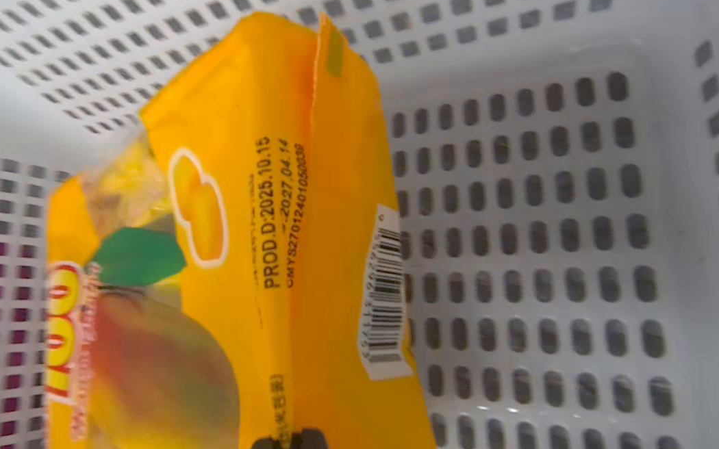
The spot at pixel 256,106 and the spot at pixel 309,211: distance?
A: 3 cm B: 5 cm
A
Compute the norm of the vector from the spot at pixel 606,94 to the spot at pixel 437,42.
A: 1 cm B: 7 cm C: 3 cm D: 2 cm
B
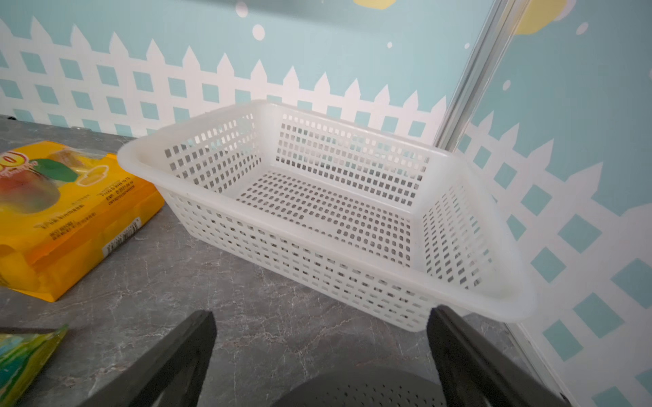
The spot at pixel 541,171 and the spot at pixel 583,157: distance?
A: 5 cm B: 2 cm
A
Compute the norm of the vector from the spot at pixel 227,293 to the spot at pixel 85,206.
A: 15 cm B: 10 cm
A
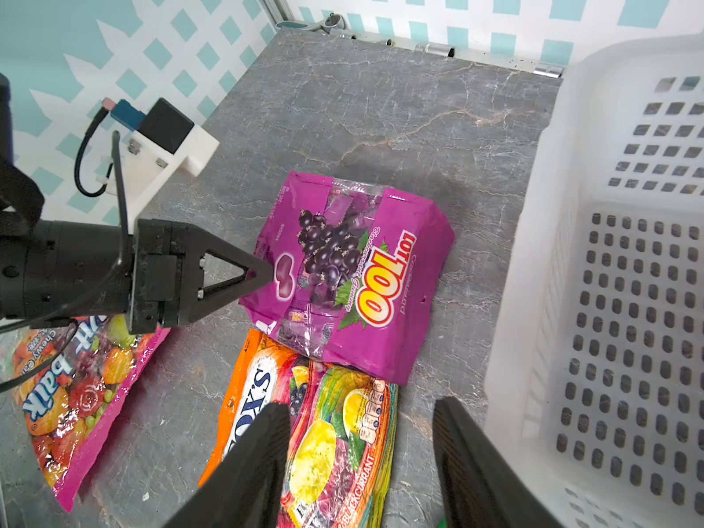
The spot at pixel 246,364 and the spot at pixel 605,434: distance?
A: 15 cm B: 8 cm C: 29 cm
C
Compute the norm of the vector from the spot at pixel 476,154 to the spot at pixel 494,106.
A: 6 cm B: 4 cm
A
